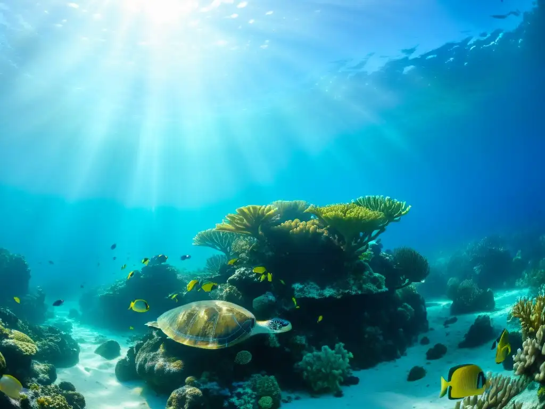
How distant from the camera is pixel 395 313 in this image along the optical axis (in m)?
8.55

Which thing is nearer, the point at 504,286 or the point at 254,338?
the point at 254,338

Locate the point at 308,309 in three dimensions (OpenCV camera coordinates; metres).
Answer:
(0.90, 2.61, 7.30)

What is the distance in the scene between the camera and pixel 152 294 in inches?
537

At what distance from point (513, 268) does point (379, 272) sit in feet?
40.5

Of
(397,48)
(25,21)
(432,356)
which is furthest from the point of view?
(397,48)

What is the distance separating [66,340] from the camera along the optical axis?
10266 millimetres

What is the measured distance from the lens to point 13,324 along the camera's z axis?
8.20 metres

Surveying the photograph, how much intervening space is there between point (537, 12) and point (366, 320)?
87.8 feet

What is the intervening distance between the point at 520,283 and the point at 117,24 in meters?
29.3

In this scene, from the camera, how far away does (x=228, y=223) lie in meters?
8.64

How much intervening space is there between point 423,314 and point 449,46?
24.0 metres

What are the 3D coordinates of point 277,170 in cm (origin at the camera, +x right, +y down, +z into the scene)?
(131, -888, 7575)

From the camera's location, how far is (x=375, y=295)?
7.99m

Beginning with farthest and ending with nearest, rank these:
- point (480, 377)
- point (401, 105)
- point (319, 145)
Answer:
point (319, 145) > point (401, 105) > point (480, 377)

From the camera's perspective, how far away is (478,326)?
7891 mm

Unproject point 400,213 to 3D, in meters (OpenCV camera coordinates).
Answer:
(3.53, 0.24, 8.07)

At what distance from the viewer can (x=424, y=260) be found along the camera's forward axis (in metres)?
9.29

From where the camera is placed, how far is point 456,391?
2629mm

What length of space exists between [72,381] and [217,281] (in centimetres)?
431

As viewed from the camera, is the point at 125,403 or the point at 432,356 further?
the point at 432,356

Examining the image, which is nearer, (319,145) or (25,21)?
(25,21)

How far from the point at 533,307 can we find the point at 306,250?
187 inches
